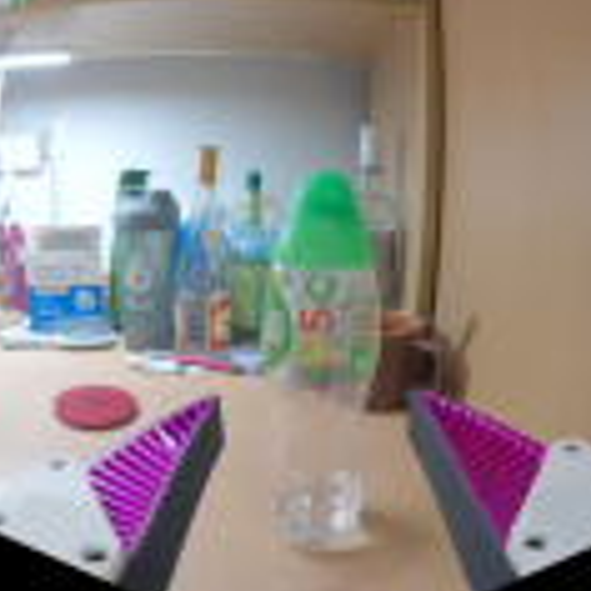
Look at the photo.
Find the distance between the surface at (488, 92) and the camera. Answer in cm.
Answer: 35.2 cm
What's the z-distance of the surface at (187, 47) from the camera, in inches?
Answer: 23.9 in
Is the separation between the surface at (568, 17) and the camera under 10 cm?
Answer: no
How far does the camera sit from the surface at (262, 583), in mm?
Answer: 215 mm
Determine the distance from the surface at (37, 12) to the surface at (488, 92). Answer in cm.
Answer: 53.1 cm
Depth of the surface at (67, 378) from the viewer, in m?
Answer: 0.464 m
